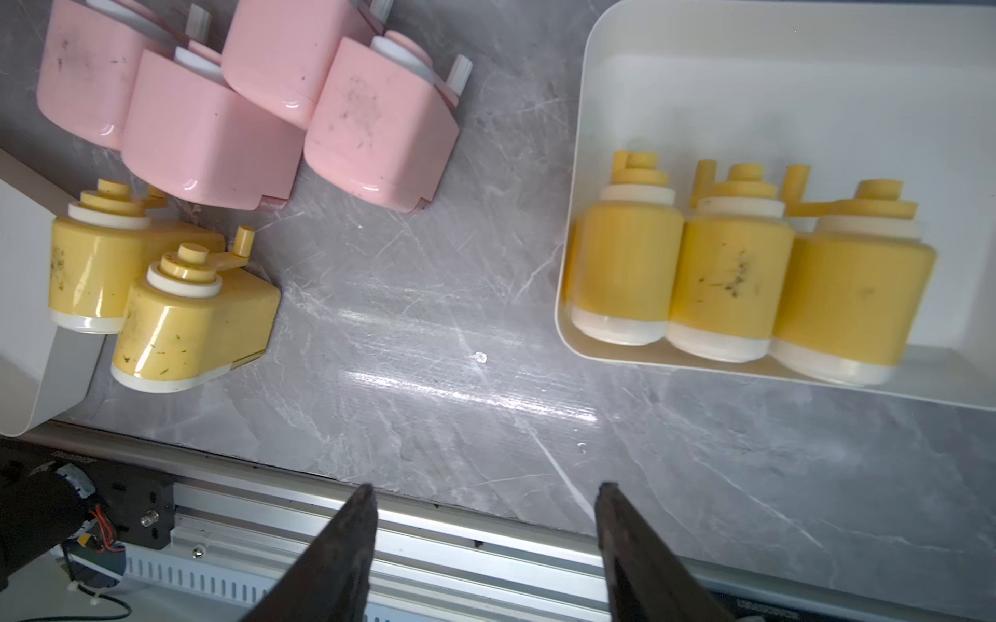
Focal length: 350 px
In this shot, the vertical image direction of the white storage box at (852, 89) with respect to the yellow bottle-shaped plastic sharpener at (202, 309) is up.
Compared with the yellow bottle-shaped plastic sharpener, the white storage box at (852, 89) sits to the right in the photo.
